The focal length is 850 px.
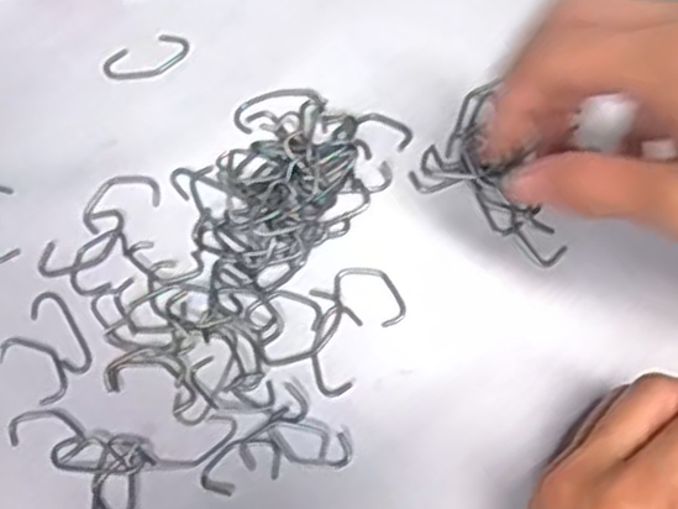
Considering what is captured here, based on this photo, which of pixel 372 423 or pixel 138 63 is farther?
pixel 138 63

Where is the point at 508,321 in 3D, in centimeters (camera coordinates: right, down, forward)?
(6.6, 2.6, 33.2)

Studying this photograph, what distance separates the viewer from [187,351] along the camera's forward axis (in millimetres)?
332

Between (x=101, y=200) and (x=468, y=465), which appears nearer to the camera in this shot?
(x=468, y=465)

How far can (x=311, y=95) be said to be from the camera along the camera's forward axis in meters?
0.360

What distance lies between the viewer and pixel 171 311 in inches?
13.23

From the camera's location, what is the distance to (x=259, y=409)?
325 millimetres

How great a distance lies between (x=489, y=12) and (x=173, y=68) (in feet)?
0.460

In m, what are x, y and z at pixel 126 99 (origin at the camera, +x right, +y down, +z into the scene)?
(-0.092, -0.067, 0.366)

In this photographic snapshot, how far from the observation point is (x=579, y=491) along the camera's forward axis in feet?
0.836

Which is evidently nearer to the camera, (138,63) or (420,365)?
(420,365)

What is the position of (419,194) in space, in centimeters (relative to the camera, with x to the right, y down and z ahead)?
(3.3, -2.5, 35.0)

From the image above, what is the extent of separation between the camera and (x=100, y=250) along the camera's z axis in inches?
13.57

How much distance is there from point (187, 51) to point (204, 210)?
0.076 m

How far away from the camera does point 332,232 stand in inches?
13.60

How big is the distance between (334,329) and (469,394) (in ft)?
0.192

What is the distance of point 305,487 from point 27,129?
0.192 metres

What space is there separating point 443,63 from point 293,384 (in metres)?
0.151

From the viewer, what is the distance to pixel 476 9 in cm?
37.4

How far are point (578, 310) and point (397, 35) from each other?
0.141 meters

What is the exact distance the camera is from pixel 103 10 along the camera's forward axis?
378mm
